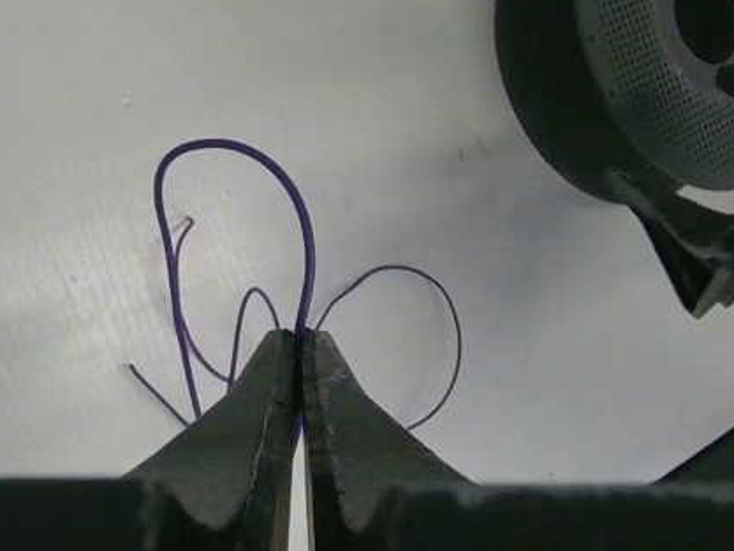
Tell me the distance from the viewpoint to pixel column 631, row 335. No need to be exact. About 19 inches.
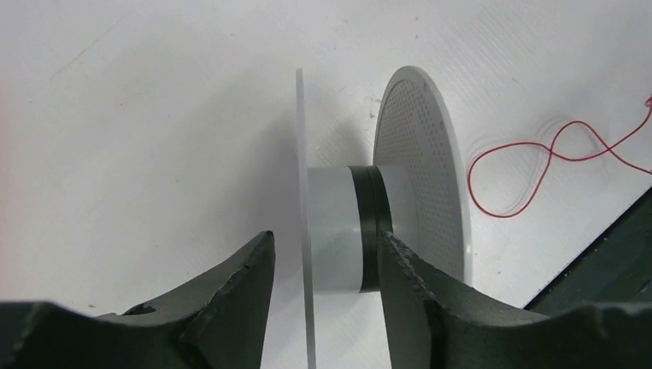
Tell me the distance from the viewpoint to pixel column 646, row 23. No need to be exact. About 14 inches.
